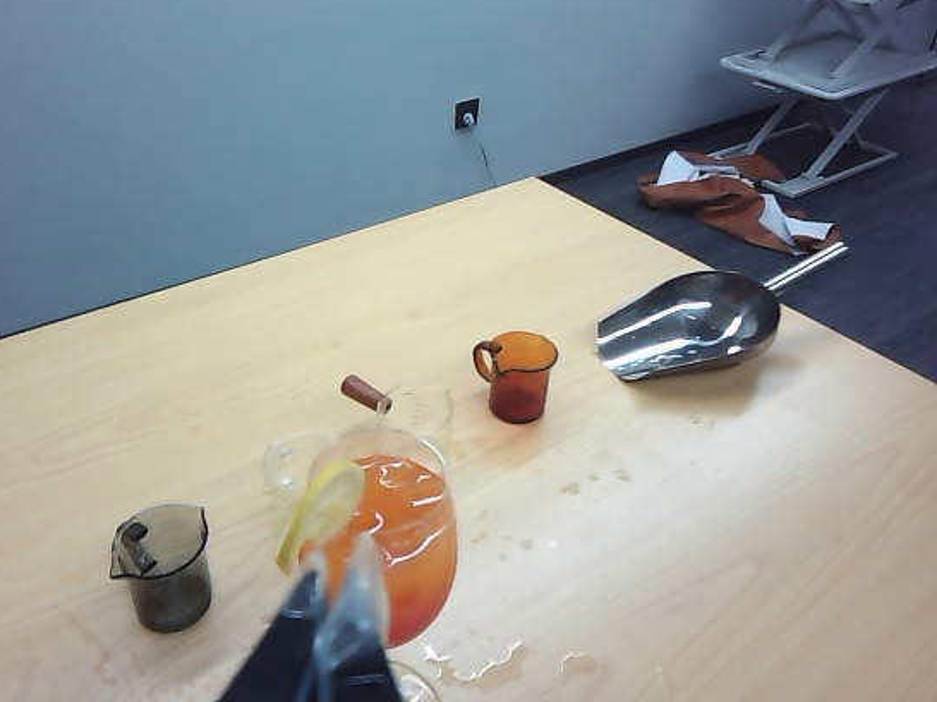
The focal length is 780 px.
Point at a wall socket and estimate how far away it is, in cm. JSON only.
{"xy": [469, 105], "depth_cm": 246.2}
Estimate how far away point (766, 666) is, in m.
0.492
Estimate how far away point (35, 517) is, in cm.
58.8
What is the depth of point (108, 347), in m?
0.767
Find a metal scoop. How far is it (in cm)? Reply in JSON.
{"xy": [706, 320], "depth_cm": 78.1}
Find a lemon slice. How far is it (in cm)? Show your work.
Pixel: (328, 503)
Opposite edges: (298, 503), (338, 530)
Apparent size = √((338 - 298)² + (530 - 503)²) = 48 px
Real size ≈ 2.1 cm
Depth = focal length × real size / apparent size = 780 × 2.1 / 48 = 34.1 cm
